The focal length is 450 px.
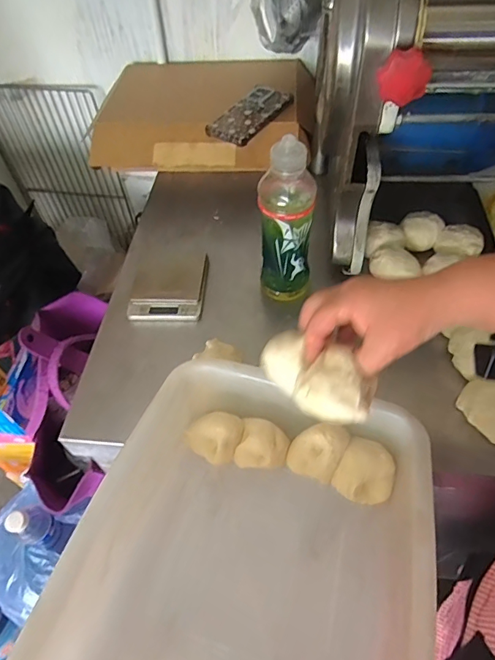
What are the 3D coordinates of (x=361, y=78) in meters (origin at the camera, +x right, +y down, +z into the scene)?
(0.108, -0.239, 0.431)

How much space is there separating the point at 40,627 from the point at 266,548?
20.6cm

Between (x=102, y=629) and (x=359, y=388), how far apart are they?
0.941 feet

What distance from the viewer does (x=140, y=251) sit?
2.393 feet

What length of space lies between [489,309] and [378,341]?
3.32 inches

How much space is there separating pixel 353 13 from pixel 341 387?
35.8cm

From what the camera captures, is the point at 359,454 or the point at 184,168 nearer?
the point at 359,454

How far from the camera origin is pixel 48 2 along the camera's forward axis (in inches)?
35.39

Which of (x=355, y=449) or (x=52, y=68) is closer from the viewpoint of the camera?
(x=355, y=449)

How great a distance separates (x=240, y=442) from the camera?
47.4 cm

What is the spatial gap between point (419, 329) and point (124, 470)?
0.981 ft

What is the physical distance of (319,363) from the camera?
370 mm

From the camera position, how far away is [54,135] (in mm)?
1097

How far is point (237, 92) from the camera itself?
1022 millimetres

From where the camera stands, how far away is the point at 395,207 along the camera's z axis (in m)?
0.808

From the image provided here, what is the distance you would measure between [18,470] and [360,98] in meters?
1.176

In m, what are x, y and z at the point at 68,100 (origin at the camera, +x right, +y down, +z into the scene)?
(-0.400, -0.514, 1.015)

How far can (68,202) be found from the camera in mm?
1257

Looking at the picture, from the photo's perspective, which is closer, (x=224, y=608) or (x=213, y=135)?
(x=224, y=608)

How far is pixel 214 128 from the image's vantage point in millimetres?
743

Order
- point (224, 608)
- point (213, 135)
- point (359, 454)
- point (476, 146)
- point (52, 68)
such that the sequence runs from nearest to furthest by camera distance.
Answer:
1. point (224, 608)
2. point (359, 454)
3. point (476, 146)
4. point (213, 135)
5. point (52, 68)

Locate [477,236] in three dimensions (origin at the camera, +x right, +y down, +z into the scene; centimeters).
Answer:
(33.5, -13.7, 66.2)

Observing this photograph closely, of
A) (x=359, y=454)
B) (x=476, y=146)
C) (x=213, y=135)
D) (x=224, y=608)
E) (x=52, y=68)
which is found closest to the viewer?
(x=224, y=608)
